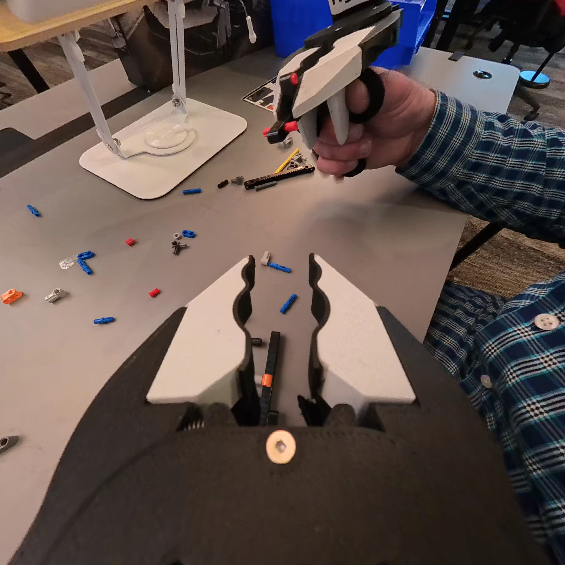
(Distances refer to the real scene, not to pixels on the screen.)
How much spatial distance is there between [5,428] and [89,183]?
29.6 centimetres

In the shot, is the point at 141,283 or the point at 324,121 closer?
the point at 324,121

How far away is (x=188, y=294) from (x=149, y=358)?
0.19m

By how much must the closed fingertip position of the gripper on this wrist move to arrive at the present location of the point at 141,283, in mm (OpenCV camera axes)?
(-152, 17, 104)

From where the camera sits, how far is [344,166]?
252 millimetres

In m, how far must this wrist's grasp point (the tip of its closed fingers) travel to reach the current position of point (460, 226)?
0.27

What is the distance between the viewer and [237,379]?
70 millimetres

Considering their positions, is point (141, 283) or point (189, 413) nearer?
point (189, 413)

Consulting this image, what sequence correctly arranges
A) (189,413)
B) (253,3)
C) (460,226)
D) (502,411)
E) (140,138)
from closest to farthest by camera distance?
1. (189,413)
2. (502,411)
3. (460,226)
4. (140,138)
5. (253,3)

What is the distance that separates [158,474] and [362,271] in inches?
9.84

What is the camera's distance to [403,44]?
422 millimetres

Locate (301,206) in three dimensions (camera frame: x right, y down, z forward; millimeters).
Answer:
(25, -100, 310)

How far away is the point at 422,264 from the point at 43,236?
1.471 feet

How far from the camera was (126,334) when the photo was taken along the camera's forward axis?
22.9cm

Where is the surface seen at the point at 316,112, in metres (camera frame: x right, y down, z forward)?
(0.030, -0.150, 0.209)

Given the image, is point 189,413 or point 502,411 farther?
point 502,411

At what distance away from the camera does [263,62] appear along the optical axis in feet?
1.68

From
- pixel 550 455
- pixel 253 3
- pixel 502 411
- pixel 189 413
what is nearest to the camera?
pixel 189 413

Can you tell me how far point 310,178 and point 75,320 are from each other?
323 millimetres

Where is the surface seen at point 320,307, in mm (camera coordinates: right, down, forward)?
(16, 11, 102)

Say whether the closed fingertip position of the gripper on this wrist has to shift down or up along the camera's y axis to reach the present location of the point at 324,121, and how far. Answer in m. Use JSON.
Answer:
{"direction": "up", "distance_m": 0.135}

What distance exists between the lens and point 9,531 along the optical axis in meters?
0.16

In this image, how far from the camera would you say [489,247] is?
1.15 m

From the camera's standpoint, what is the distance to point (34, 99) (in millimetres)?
441

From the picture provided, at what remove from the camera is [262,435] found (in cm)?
5.1

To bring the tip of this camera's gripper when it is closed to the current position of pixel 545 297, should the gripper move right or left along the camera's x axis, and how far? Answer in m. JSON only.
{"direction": "right", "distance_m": 0.190}

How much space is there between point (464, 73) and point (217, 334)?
2.355ft
